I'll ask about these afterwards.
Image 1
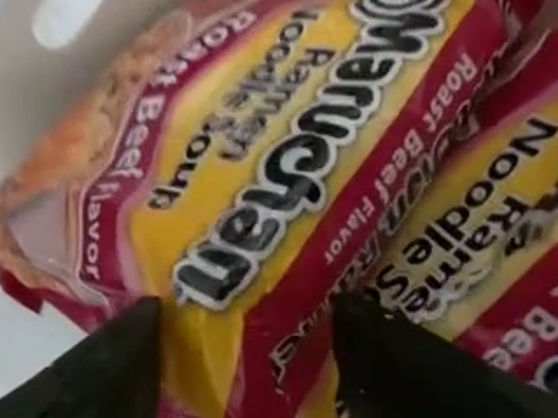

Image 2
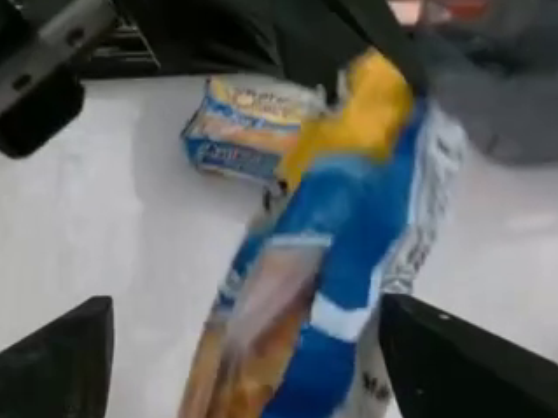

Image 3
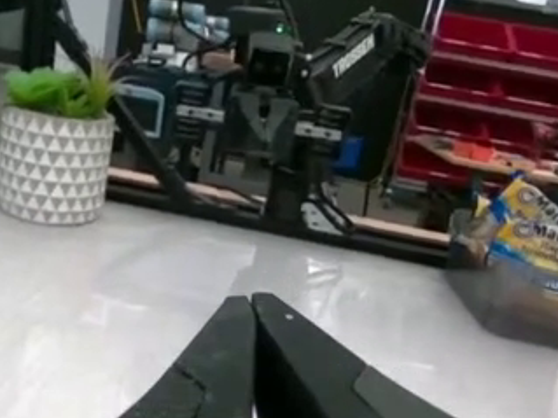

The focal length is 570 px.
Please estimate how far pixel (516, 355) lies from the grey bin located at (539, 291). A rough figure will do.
66 mm
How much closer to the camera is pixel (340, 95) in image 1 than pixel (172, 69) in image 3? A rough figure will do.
2608 mm
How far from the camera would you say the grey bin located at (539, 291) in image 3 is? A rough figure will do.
581 mm
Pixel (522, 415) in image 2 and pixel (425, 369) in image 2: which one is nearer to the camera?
pixel (522, 415) in image 2
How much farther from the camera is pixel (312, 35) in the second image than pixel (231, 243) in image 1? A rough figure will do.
34 mm
